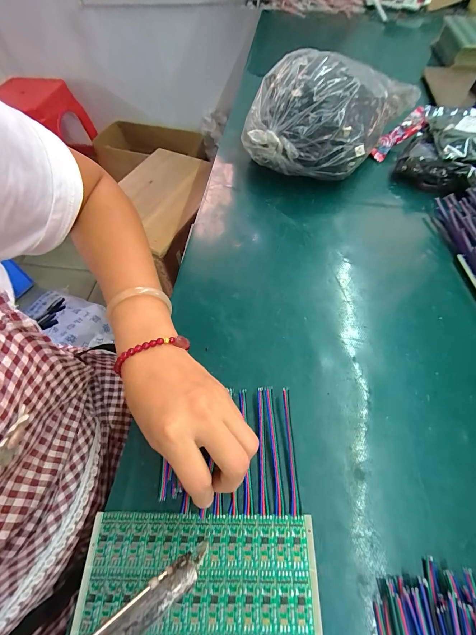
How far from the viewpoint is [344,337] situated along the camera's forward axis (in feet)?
0.98

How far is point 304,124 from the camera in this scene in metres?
0.37

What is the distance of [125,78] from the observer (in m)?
1.22

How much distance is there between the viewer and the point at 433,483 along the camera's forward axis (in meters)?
0.23

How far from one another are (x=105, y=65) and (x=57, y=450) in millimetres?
1562

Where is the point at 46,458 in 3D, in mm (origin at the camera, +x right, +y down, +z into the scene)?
(-171, 126, 249)

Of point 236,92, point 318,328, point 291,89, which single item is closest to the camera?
point 318,328

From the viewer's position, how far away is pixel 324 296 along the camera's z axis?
0.32 meters

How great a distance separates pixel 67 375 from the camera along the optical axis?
0.25 meters

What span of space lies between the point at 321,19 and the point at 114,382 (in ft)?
3.78

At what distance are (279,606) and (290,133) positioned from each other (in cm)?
48.3

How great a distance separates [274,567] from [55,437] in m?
0.22

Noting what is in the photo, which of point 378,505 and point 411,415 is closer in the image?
point 378,505

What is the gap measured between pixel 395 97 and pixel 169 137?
50.27 inches

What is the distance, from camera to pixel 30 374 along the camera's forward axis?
7.82 inches

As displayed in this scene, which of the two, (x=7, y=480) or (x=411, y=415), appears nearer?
(x=7, y=480)

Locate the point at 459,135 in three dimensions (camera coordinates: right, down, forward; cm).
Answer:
(32.4, -26.6, 40.9)

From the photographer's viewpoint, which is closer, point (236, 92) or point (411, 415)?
point (411, 415)

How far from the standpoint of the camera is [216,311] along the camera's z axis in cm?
31.0

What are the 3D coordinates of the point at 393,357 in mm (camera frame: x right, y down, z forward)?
(160, 41, 288)

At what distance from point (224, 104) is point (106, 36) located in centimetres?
51.2

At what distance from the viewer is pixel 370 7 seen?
0.84 m

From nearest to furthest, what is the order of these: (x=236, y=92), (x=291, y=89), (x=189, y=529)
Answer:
(x=189, y=529), (x=291, y=89), (x=236, y=92)
